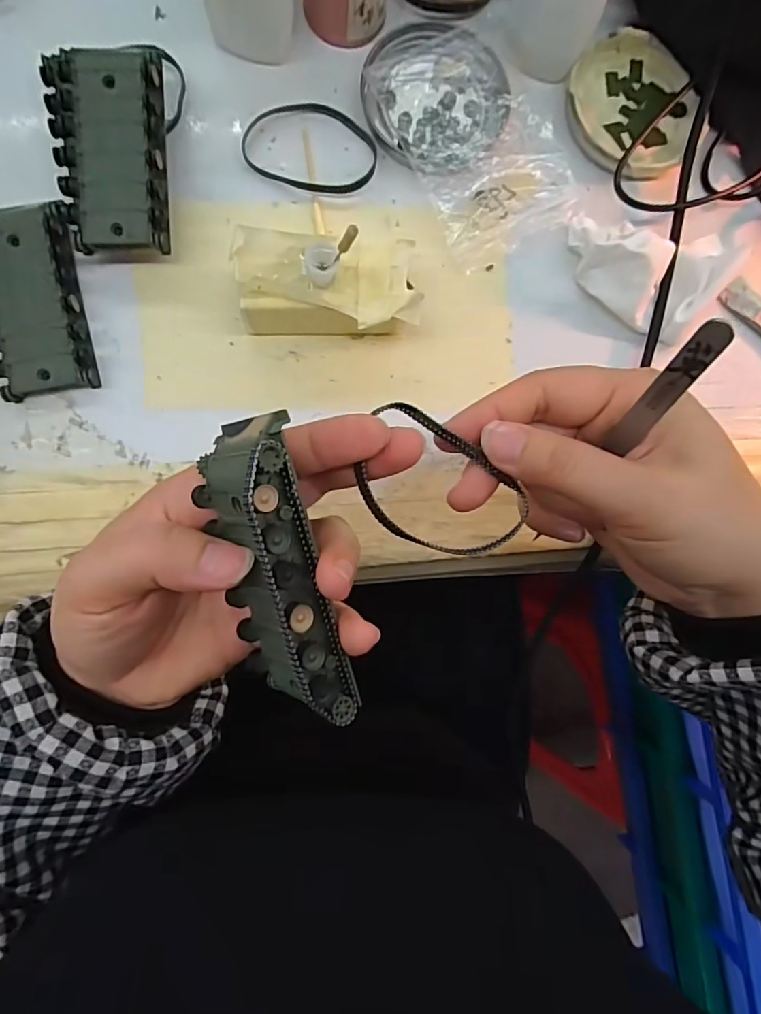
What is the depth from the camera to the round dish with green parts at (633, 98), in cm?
28.9
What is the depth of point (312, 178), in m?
0.271
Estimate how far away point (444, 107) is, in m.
0.272
